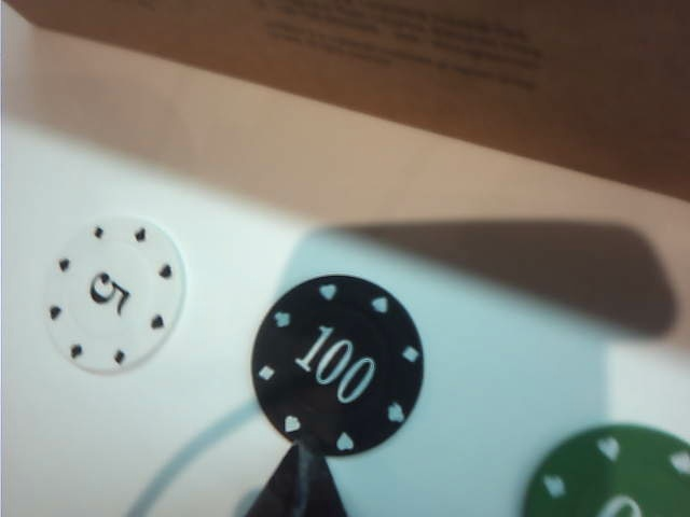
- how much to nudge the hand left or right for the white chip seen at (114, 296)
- 5 cm to the left
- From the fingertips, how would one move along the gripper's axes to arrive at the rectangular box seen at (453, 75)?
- 3 cm to the right / 6 cm up / 4 cm forward
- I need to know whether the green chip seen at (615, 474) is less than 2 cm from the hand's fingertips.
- Nope
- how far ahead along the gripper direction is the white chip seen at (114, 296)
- ~4 cm
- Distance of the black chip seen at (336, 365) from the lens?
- ~11 cm
